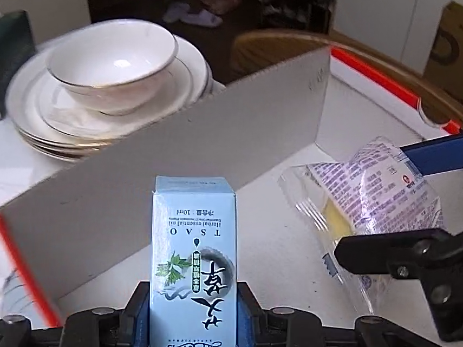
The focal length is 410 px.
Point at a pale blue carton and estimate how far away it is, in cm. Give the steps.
Location: (191, 319)
Edge pixels: (152, 282), (236, 283)
Size in the image = √((236 − 152)² + (283 − 282)²) = 84 px
Actual size ≈ 2.6 cm
Depth = focal length × actual size ÷ size in the image = 410 × 2.6 ÷ 84 = 12.7 cm
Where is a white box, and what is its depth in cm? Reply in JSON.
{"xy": [77, 234], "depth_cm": 24.9}
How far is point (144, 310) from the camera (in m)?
0.121
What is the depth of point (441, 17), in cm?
127.6
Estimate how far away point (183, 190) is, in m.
0.134
